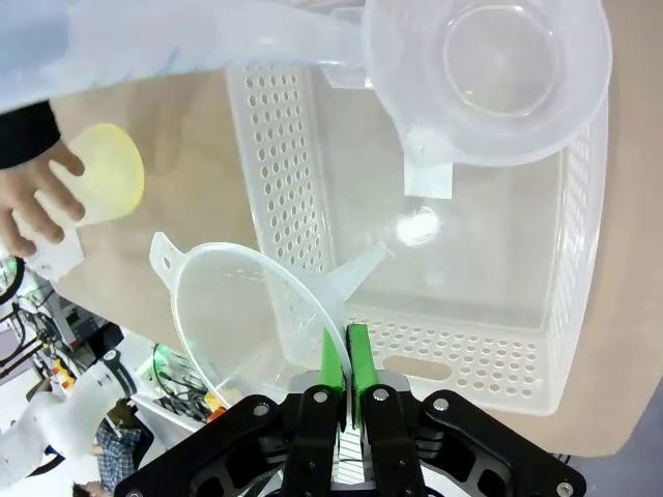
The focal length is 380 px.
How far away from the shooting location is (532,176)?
22.8 centimetres

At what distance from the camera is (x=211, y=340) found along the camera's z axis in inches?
7.25

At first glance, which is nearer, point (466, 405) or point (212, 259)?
point (466, 405)

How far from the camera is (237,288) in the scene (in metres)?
0.181

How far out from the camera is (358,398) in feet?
0.358

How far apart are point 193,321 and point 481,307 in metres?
0.219

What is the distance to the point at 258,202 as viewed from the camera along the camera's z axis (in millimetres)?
247

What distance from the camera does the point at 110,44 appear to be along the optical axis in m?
0.085

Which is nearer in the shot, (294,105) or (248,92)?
(248,92)

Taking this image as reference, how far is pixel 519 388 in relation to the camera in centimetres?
22.7

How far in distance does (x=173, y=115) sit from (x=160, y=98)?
0.028 m

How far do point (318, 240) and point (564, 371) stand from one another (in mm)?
214

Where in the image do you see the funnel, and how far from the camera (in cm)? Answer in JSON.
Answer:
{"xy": [243, 312], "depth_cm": 18.7}

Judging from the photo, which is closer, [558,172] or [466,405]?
[466,405]

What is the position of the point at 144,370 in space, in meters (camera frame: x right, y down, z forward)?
(-0.472, 0.291, 0.821)

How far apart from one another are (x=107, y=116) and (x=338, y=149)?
13.20 inches

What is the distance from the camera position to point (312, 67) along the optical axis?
266 mm

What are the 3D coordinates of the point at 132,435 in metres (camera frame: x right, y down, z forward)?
(-1.372, 1.237, 2.081)
